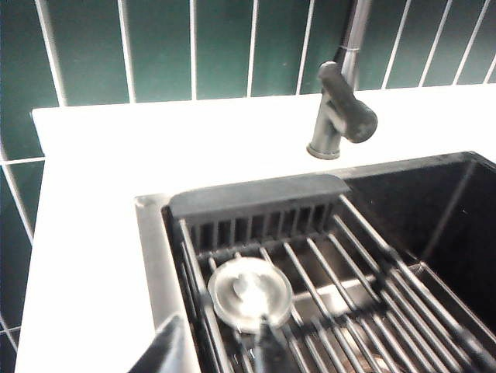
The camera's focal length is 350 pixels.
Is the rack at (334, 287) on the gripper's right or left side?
Right

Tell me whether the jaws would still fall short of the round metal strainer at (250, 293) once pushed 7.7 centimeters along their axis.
Yes

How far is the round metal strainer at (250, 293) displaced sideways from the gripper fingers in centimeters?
Right: 0.4 centimeters

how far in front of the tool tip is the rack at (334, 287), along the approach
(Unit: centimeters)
23.0 centimeters

